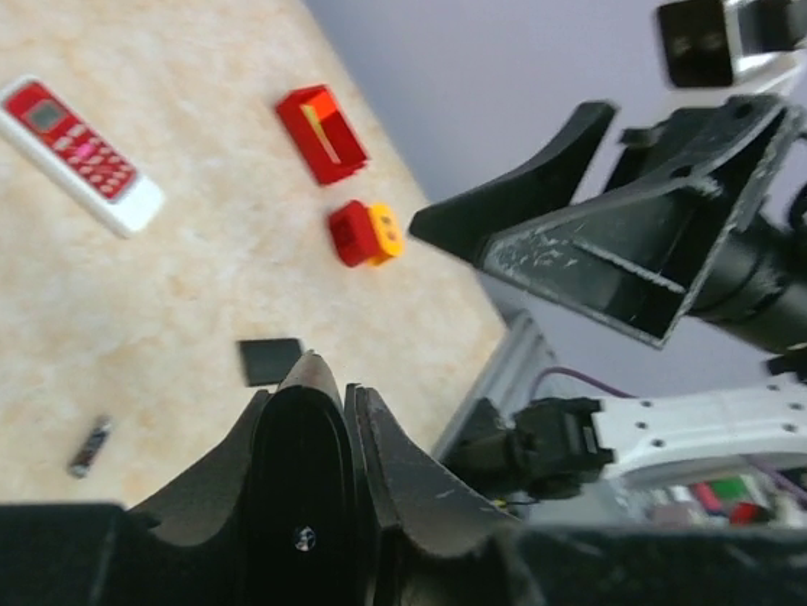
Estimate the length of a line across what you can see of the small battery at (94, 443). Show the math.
Actual size ≈ 4.3 cm
Opposite edges: (73, 476), (110, 419)
Size in pixels = √((110 − 73)² + (476 − 419)²) = 68 px
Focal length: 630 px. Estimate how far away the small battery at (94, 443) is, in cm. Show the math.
Distance = focal length × actual size ÷ size in pixels = 630 × 4.3 ÷ 68 = 39.8 cm
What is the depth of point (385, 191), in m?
0.76
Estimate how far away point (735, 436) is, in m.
0.52
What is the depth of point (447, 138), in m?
0.83
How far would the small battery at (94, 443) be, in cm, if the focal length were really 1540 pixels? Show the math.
Distance = focal length × actual size ÷ size in pixels = 1540 × 4.3 ÷ 68 = 97.4 cm
